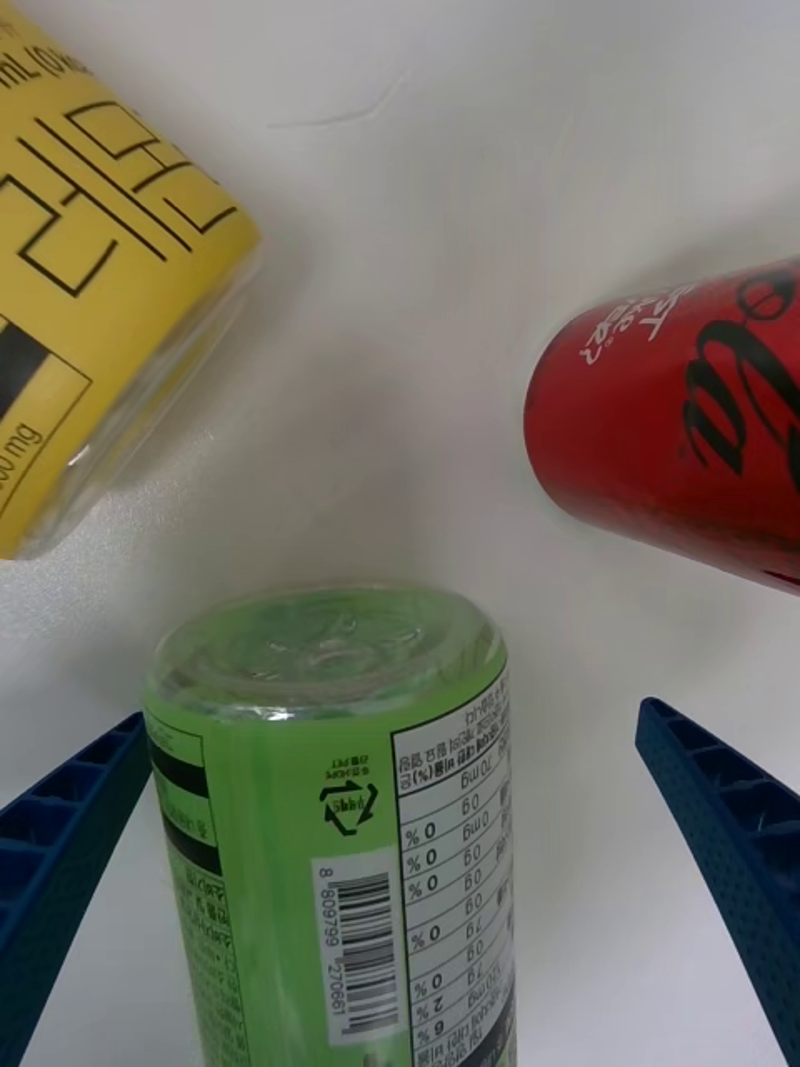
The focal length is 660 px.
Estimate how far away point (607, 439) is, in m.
0.116
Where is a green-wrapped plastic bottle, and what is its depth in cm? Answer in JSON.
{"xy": [334, 834], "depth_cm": 9.0}
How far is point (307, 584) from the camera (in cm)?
14.8
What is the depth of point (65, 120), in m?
0.072
